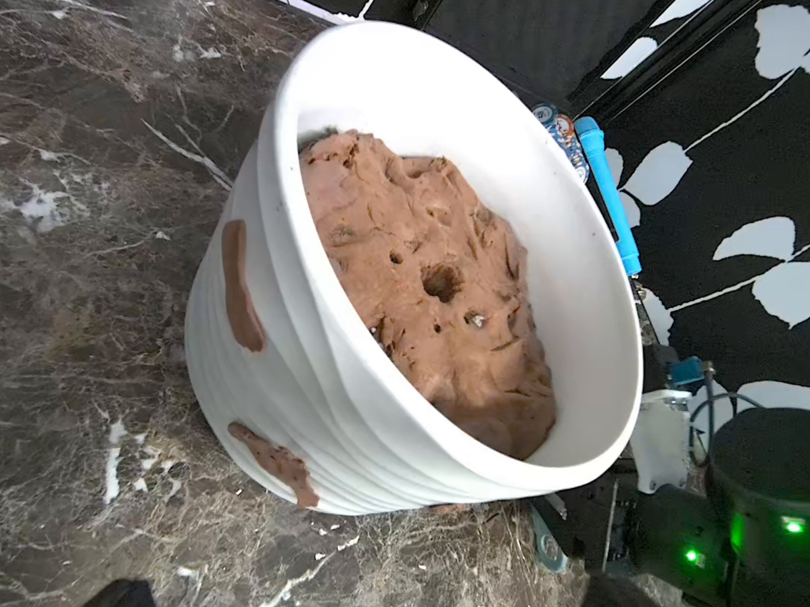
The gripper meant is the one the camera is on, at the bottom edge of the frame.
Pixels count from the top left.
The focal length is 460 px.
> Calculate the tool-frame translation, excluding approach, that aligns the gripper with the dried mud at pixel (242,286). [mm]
left: 43, up: 32
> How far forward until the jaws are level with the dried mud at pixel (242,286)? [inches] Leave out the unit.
3
